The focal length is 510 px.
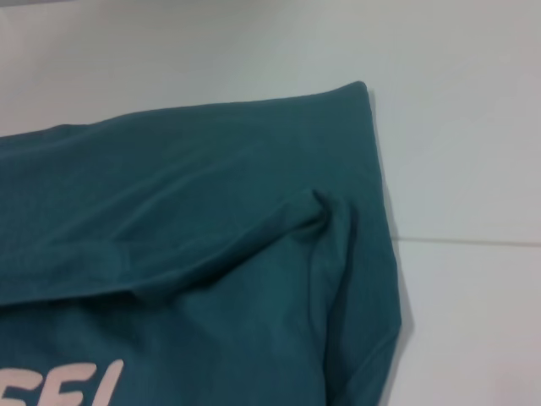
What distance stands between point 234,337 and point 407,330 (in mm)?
112

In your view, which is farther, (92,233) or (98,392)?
(92,233)

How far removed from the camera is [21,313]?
38.8 cm

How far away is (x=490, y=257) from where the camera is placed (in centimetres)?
36.0

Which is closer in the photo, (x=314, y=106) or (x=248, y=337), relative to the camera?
(x=248, y=337)

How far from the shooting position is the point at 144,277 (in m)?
0.40

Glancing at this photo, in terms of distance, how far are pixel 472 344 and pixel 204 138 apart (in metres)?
0.34

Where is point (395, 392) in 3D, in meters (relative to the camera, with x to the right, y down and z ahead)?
(0.069, 0.109, 0.299)

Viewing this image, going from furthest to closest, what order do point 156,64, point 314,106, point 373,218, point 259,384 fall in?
point 156,64, point 314,106, point 373,218, point 259,384

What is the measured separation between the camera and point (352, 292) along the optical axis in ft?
1.16

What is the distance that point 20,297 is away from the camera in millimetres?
400

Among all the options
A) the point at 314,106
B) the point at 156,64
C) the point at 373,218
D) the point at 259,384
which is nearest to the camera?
the point at 259,384

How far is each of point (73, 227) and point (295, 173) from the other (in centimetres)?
20.5

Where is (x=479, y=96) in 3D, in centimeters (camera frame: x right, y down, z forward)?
(20.6, -10.9, 52.1)

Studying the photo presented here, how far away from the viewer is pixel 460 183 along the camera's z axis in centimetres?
42.6

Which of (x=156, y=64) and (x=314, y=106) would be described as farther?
(x=156, y=64)

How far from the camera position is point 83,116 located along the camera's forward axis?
63.3 centimetres

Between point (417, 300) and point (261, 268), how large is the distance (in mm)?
113

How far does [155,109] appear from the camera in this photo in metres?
0.61

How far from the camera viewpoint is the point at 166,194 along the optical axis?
0.47 m

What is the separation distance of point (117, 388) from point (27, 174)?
306mm

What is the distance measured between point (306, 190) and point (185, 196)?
4.46 inches

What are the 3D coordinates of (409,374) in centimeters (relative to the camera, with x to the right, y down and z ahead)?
(7.9, 10.1, 30.6)
